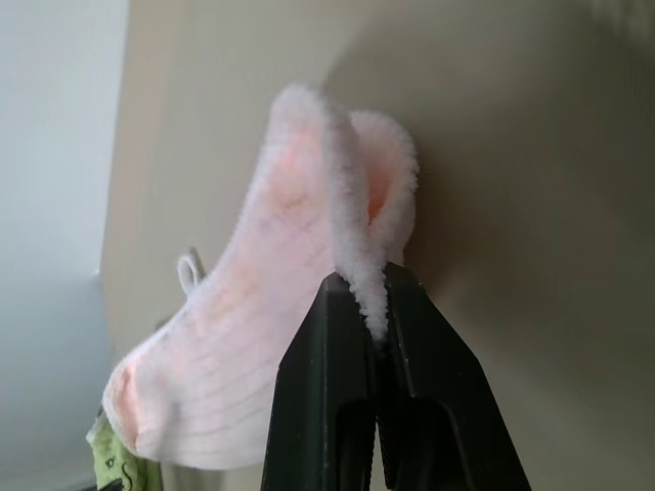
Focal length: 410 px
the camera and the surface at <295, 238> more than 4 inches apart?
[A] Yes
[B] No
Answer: A
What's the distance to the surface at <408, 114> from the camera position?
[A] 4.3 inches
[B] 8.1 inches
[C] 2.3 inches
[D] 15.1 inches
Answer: A
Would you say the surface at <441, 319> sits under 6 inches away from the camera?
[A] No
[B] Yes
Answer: B
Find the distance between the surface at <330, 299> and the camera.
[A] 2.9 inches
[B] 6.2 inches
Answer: A
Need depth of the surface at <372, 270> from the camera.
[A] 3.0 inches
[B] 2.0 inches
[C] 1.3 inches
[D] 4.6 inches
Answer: A
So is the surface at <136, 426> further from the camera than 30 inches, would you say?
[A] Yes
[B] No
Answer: B
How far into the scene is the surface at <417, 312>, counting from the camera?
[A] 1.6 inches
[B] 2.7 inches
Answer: B
